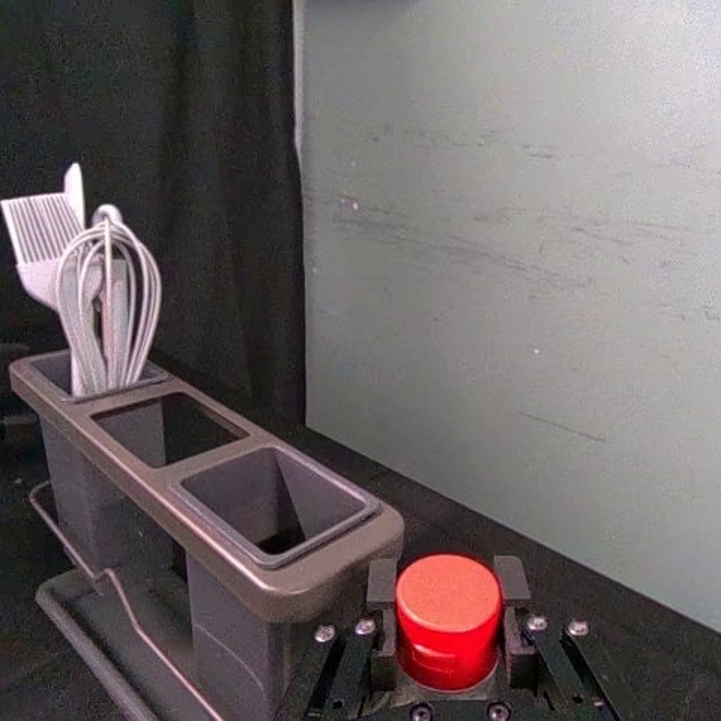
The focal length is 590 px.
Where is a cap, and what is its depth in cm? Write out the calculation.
Pixel: (446, 607)
Endpoints: (397, 622), (500, 622)
Span in pixels = 500 − 397 = 103 px
True span ≈ 2.4 cm
Depth = focal length × true span ÷ span in pixels = 590 × 2.4 ÷ 103 = 13.7 cm
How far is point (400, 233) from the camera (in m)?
0.87
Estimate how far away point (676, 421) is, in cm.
69.1
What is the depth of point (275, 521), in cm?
26.1
